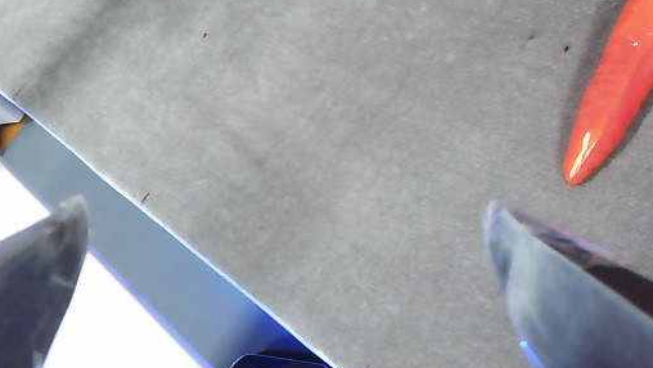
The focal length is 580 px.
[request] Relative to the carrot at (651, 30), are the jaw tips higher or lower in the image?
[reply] Lower
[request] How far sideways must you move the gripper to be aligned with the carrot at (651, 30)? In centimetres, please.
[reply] 21.0 centimetres to the right
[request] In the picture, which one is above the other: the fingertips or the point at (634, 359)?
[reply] The fingertips
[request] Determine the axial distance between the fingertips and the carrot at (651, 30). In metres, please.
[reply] Approximately 0.217 metres
